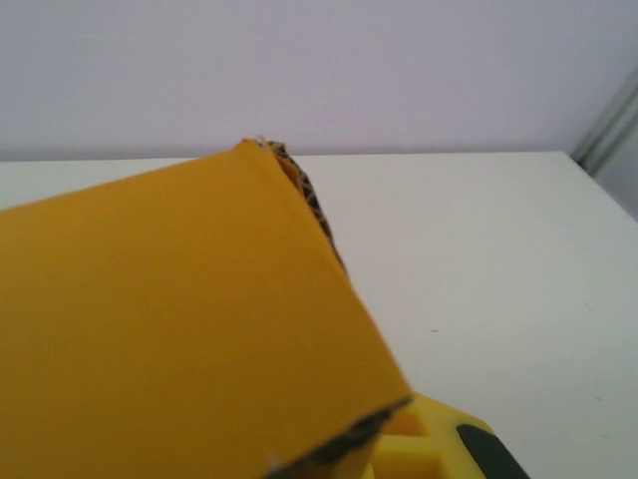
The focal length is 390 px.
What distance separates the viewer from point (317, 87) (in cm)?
39.5

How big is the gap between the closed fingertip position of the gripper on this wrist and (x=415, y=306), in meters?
0.241

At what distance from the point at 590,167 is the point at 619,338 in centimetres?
29.7

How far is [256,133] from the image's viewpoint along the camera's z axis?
41.9cm

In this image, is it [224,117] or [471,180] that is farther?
[471,180]

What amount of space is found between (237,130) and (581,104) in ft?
1.422

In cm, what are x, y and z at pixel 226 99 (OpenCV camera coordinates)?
(-9.3, -13.7, 38.2)

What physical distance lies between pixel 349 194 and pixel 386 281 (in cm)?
11.4

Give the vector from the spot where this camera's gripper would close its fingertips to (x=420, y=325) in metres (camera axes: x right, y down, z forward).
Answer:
(0.078, 0.033, 0.215)

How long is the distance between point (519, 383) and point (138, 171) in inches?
15.08

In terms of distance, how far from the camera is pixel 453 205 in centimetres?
42.1

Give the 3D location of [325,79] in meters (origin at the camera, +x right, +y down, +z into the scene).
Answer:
(0.004, -0.160, 0.390)

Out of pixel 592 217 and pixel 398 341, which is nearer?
pixel 398 341

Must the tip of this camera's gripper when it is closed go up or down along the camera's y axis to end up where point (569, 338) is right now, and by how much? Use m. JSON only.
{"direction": "down", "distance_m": 0.047}

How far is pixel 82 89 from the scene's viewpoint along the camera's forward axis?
0.341m

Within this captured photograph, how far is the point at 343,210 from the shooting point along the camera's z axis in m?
0.389

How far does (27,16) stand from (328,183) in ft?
0.927

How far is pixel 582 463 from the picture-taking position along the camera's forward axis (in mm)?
254

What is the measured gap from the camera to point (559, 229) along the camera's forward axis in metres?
0.420

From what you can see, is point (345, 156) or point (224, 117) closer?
point (224, 117)

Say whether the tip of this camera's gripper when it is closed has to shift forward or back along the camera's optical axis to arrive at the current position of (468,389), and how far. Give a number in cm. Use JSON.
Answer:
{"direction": "forward", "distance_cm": 18.4}

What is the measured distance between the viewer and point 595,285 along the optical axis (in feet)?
1.212

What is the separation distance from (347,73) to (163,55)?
17.2 cm

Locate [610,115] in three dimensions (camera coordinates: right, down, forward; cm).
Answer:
(37.4, -16.0, 49.8)

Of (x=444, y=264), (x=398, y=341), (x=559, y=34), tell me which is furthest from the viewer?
(x=559, y=34)

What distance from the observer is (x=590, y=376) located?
300 millimetres

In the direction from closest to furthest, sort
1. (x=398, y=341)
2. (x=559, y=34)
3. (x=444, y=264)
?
(x=398, y=341)
(x=444, y=264)
(x=559, y=34)
